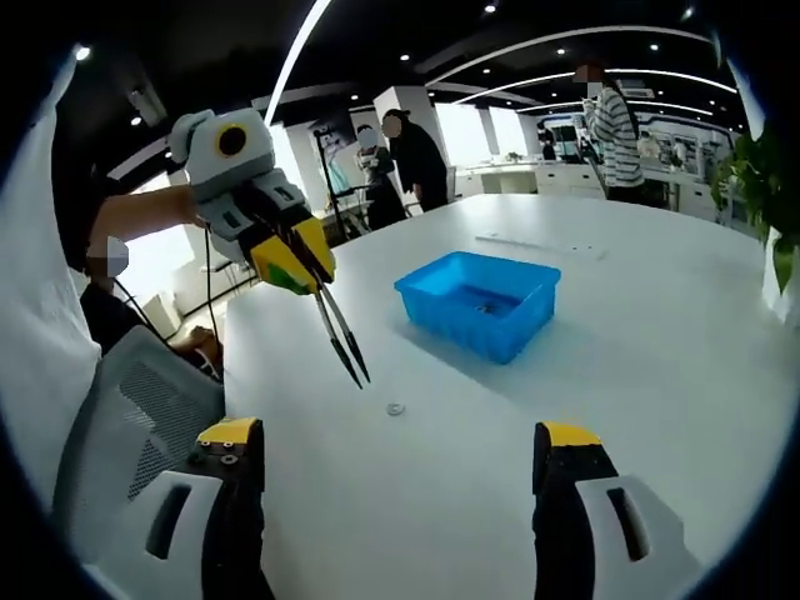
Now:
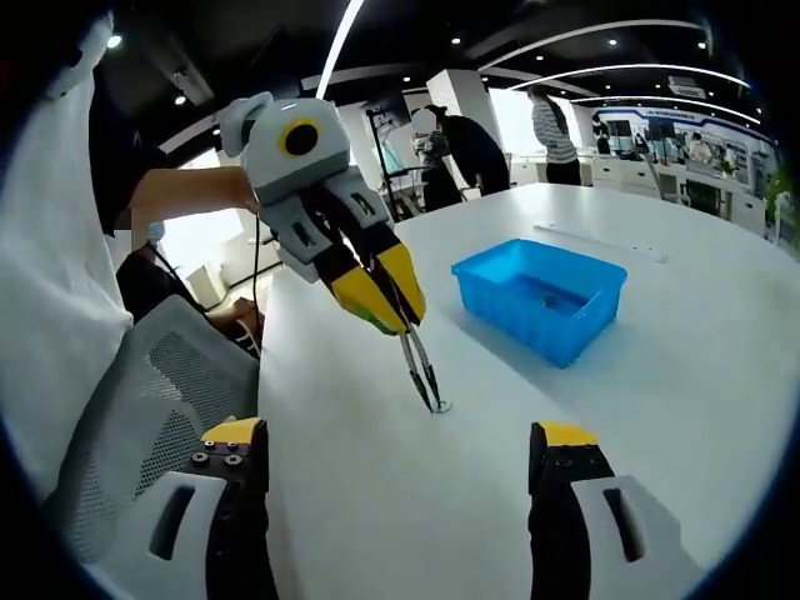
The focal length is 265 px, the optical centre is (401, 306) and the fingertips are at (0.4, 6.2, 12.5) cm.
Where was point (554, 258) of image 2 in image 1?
[491, 266]
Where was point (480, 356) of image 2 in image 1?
[427, 363]
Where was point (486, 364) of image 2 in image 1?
[434, 369]
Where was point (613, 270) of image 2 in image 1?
[547, 272]
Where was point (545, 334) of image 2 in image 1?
[484, 337]
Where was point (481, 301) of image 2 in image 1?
[424, 313]
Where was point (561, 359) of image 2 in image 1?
[501, 358]
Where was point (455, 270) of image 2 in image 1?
[398, 286]
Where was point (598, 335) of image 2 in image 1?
[535, 333]
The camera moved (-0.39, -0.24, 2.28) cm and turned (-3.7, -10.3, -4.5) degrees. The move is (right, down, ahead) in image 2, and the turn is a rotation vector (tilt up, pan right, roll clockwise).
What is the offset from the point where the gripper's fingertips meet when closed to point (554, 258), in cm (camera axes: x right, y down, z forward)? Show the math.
Match in image 1: (491, 266)
Lens distortion: too large to triangulate
Depth ~ 27.8 cm
Right of the camera ~ 18.5 cm
Down from the camera ~ -5.8 cm
From the fingertips = (right, down, depth) - fingertips = (18.5, -5.8, 27.8) - (0.4, 6.2, 12.5) = (18.1, -12.0, 15.3) cm
Between the fingers? no
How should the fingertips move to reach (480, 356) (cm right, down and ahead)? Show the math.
Match in image 1: (427, 363)
Lens distortion: small
Corrected for the turn = (427, 363) rotated by (3.7, 10.3, 4.5) degrees = (472, 351)
Parallax in x = 472 - 480 = -8 px, too small to triangulate
Depth ~ 23.5 cm
Right of the camera ~ 7.4 cm
Down from the camera ~ 4.7 cm
From the fingertips = (right, down, depth) - fingertips = (7.4, 4.7, 23.5) - (0.4, 6.2, 12.5) = (7.0, -1.5, 11.0) cm
Between the fingers? no
